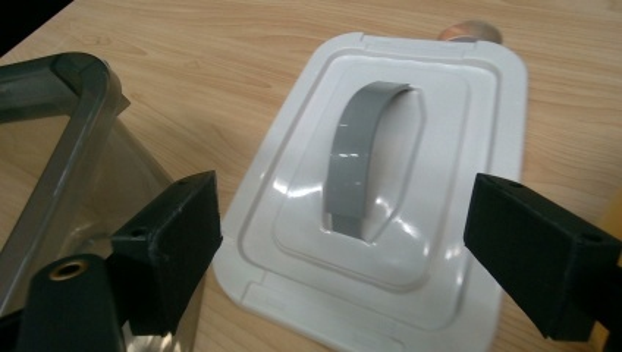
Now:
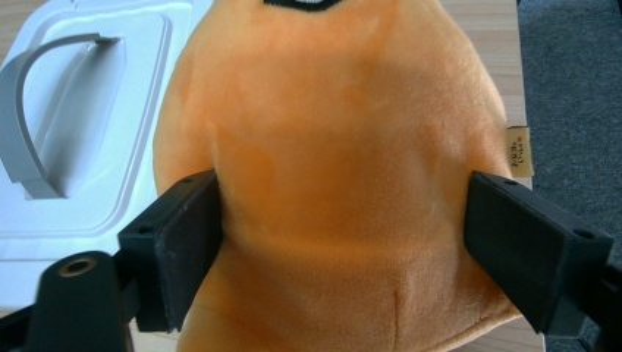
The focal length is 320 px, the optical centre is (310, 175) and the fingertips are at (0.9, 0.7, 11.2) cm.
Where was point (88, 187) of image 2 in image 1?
[390, 237]
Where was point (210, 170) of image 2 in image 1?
out of view
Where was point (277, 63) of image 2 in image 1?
out of view
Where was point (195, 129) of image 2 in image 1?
out of view
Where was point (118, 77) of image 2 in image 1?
[414, 128]
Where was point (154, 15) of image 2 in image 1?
[450, 75]
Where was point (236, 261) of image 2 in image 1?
out of view
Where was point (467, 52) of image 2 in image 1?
out of view
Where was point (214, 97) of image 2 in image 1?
out of view
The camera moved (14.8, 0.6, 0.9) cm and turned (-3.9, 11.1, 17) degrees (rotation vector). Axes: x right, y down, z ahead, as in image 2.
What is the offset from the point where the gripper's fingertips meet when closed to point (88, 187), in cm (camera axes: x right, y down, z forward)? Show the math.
In image 1: (390, 237)
Lens distortion: small
Without the rotation = (390, 237) rotated by (3.9, -11.1, -17) degrees = (338, 197)
Shift in x = 338 − 88 = 250 px
Pixels from centre = 338 − 310 = 28 px
Depth = (focal length × move right − pixels from centre × move ahead) ÷ shift = (320 × 14.8 − 28 × 0.9) ÷ 250 = (4736 − 25.2) ÷ 250 = 4710.8 ÷ 250 = 18.8 cm
Right of the camera ≈ -13.2 cm
Down from the camera ≈ 0.7 cm
Offset = (right, down, depth) − fingertips = (-13.2, 0.7, 18.8) − (0.9, 0.7, 11.2) = (-14.1, 0.0, 7.6) cm
Would the fingertips close on that exact spot? no
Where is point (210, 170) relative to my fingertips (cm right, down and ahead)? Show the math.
In image 1: out of view, so can't triangulate
Depth ≈ 9.9 cm
Right of the camera = (x − centre x) × depth ÷ focal length = (210 − 310) × 9.9 ÷ 320 = -3.1 cm
Down from the camera = (y − centre y) × depth ÷ focal length = (170 − 175) × 9.9 ÷ 320 = -0.2 cm
Offset = (right, down, depth) − fingertips = (-3.1, -0.2, 9.9) − (0.9, 0.7, 11.2) = (-4.0, -0.9, -1.3) cm
Would the fingertips close on that exact spot? maybe
